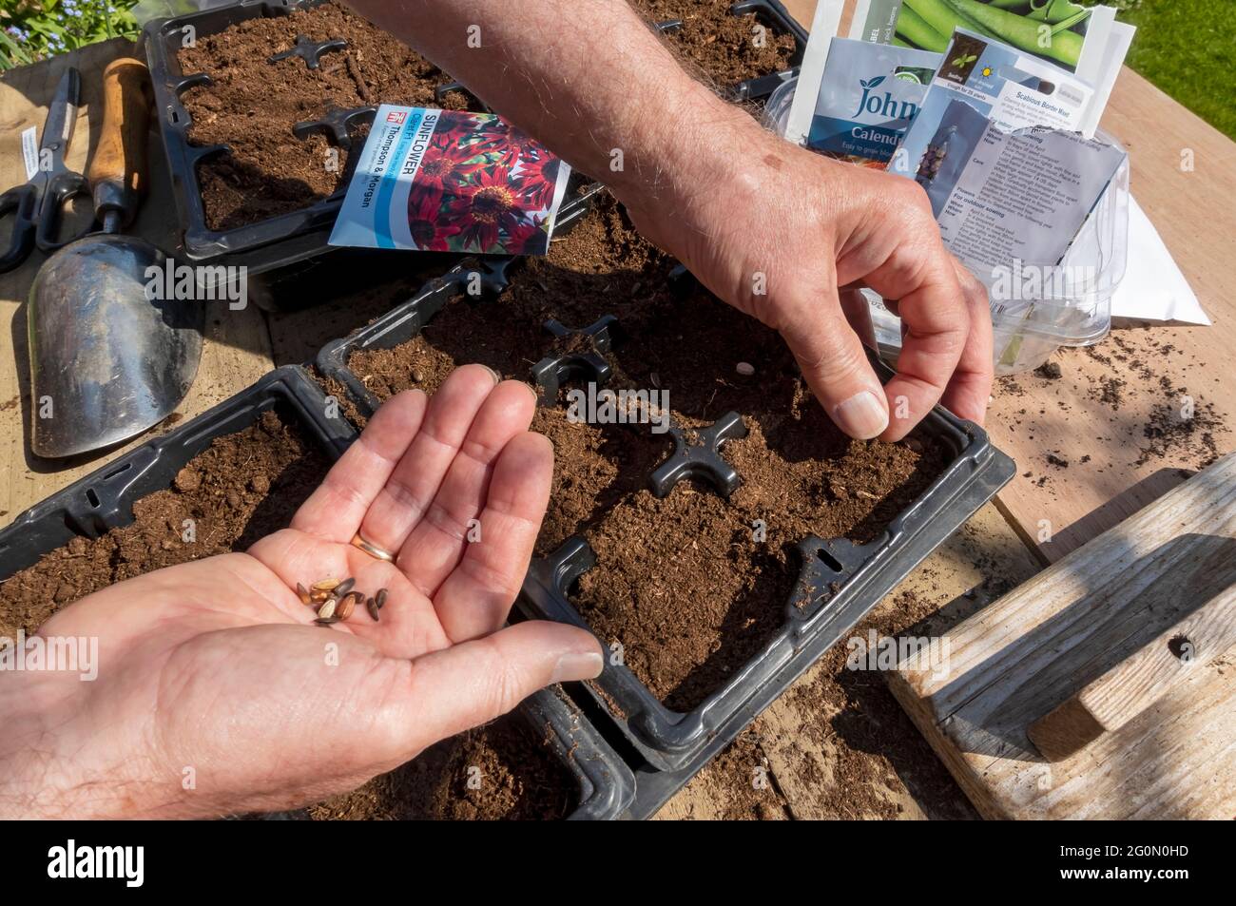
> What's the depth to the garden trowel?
15.6 in.
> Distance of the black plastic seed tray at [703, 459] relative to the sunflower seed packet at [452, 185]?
6.6 in.
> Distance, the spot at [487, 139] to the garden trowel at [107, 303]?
6.8 in.
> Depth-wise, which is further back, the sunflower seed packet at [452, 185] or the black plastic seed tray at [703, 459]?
The sunflower seed packet.
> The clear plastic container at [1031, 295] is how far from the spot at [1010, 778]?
7.1 in.
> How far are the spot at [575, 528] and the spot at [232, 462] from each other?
5.0 in.
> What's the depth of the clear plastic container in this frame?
14.7 in.
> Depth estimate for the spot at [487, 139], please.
16.9 in.
